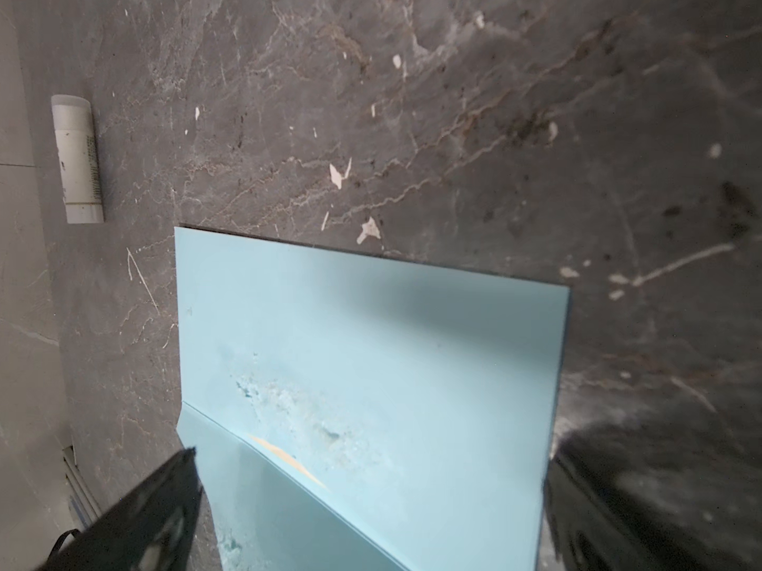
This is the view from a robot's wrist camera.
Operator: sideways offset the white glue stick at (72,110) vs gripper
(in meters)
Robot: 0.244 m left.
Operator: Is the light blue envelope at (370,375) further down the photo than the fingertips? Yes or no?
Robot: No.
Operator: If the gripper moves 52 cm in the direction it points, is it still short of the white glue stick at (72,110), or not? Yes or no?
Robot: no
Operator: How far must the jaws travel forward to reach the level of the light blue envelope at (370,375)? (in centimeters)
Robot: The light blue envelope at (370,375): 4.0 cm.
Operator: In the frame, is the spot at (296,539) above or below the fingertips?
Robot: The spot at (296,539) appears below the fingertips in the frame.
